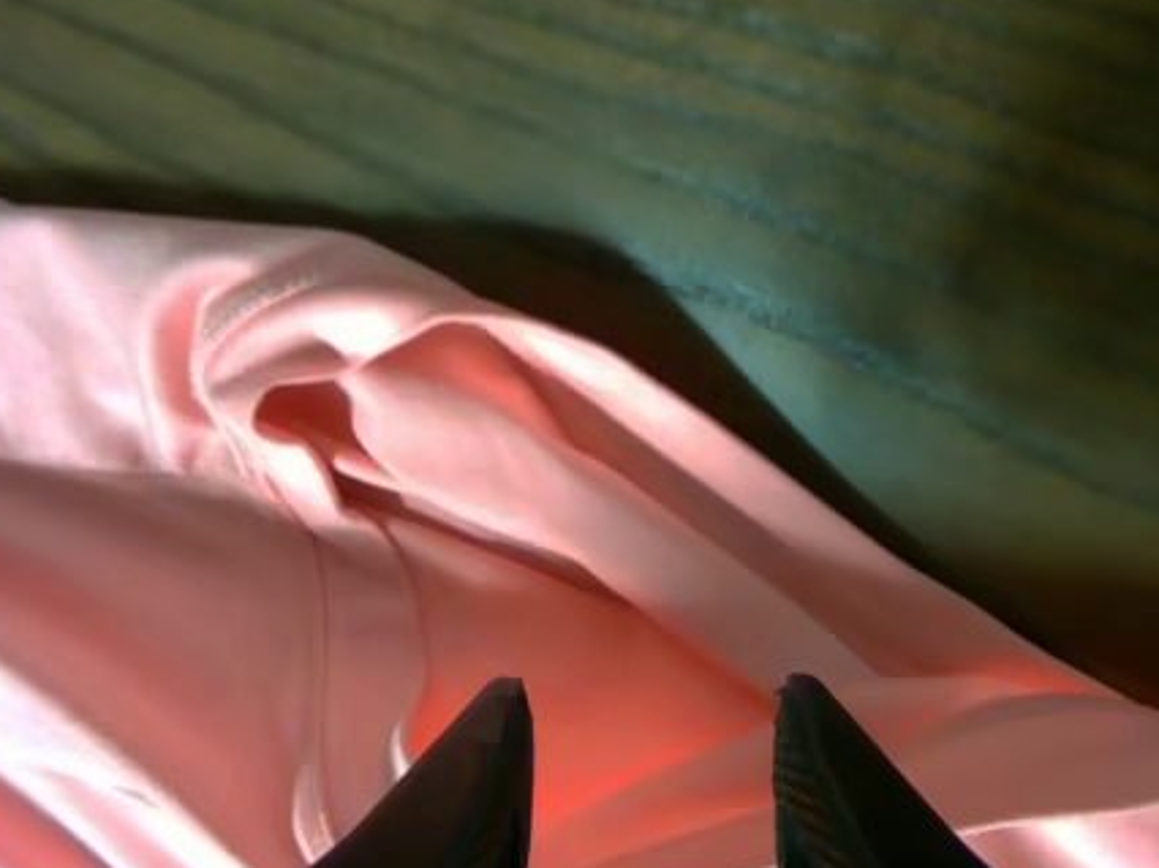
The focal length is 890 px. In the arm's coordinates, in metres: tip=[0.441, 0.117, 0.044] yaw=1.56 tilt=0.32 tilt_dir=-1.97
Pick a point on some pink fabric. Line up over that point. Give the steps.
Pink fabric: at (229, 493)
Going straight down, the gripper lands at: (749, 546)
Gap right in the image ~ -0.106 m
Gap up in the image ~ -0.005 m (measured parallel to the ground, though from here the point appears above the landing spot)
Image right, in the arm's axes = (cos(yaw), sin(yaw)) = (cos(1.56), sin(1.56)) = (0.011, 1.000)
Image up, in the arm's axes = (-sin(yaw), cos(yaw)) = (-1.000, 0.011)
Move = gap right * image right + gap up * image up = -0.106 * (0.011, 1.000) + (-0.005) * (-1.000, 0.011) = (0.004, -0.106) m
Target = tip + move = (0.441, 0.117) + (0.004, -0.106) = (0.445, 0.011) m
Distance to move = sqrt(0.004**2 + (-0.106)**2) = 0.106 m
Lined up to begin with (within 0.02 m)? 0.106 >= 0.02, so no
